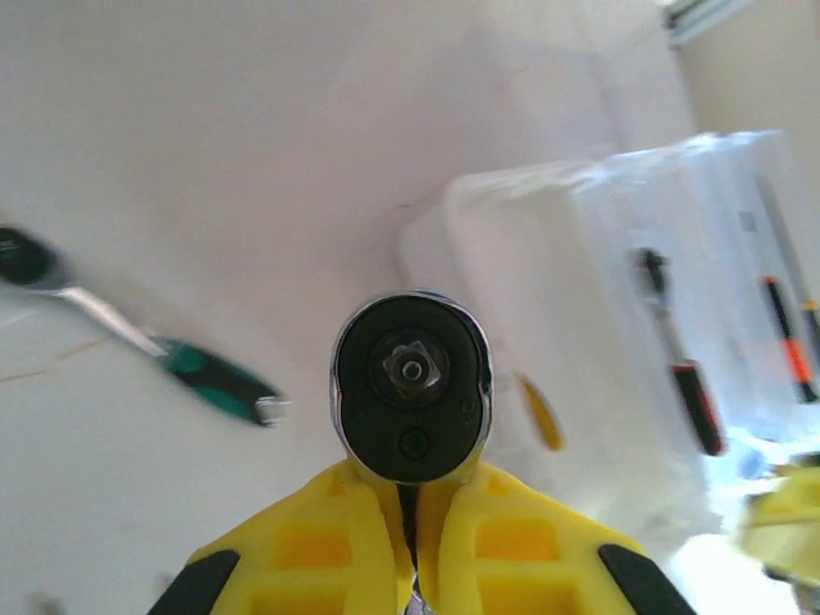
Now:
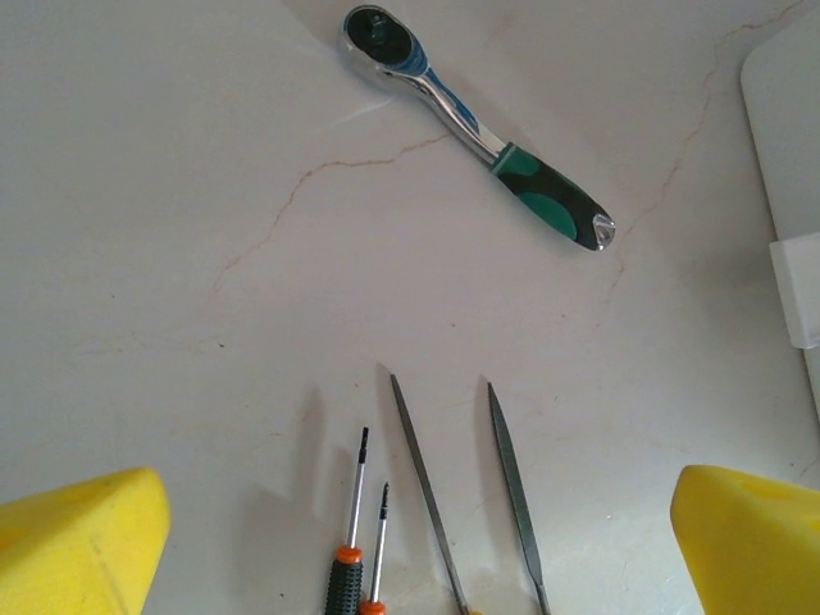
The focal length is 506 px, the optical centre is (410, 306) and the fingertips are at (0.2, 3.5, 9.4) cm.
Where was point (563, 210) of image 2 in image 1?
[231, 397]
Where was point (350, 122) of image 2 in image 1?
out of view
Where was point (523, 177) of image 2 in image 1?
[192, 373]
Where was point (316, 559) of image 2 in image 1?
out of view
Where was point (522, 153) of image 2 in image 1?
[190, 350]
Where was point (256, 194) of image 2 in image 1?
out of view
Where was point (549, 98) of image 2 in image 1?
[223, 287]
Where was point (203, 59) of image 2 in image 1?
out of view
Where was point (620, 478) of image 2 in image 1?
out of view
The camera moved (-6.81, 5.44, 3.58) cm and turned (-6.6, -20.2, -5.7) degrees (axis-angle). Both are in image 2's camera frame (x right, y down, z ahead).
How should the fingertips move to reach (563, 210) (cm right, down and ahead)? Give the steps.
Same point in image 1: (231, 397)
Lens distortion: small
With the camera's turn undone = (231, 397) rotated by (6.6, 20.2, 5.7) degrees = (413, 325)
Shift in x = 413 − 563 = -150 px
Pixels from centre = 413 − 410 = 3 px
Depth = (focal length × move right − pixels from centre × move ahead) / shift = (506 × (-6.81) − 3 × 3.58) / (-150) = (-3445.86 − 10.74) / (-150) = -3456.6 / (-150) = 23.0 cm
Right of the camera = (x − centre x) × depth / focal length = (563 − 410) × 23.0 / 506 = 7.0 cm
Down from the camera = (y − centre y) × depth / focal length = (210 − 306) × 23.0 / 506 = -4.4 cm
Offset = (right, down, depth) − fingertips = (7.0, -4.4, 23.0) − (0.2, 3.5, 9.4) = (6.8, -7.9, 13.6) cm
Would the fingertips close on that exact spot? no
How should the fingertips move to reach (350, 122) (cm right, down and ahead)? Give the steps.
Same point in image 1: out of view, so can't triangulate
Depth by eye ≈ 22.2 cm
Right of the camera = (x − centre x) × depth / focal length = (350 − 410) × 22.2 / 506 = -2.6 cm
Down from the camera = (y − centre y) × depth / focal length = (122 − 306) × 22.2 / 506 = -8.1 cm
Offset = (right, down, depth) − fingertips = (-2.6, -8.1, 22.2) − (0.2, 3.5, 9.4) = (-2.8, -11.6, 12.8) cm
Would the fingertips close on that exact spot? no
